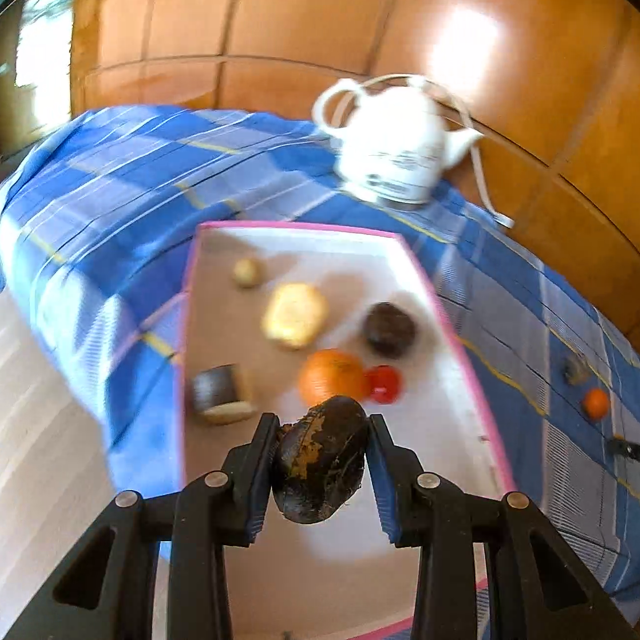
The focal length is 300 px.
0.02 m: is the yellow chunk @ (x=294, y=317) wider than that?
Yep

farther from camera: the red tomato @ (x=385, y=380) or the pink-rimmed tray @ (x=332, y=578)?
The red tomato

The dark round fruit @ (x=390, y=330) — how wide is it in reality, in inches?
1.5 in

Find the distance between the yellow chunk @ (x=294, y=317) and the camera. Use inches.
7.8 in

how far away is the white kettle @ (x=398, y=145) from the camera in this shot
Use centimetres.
31.3 cm

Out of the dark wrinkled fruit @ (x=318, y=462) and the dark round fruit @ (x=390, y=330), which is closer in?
The dark wrinkled fruit

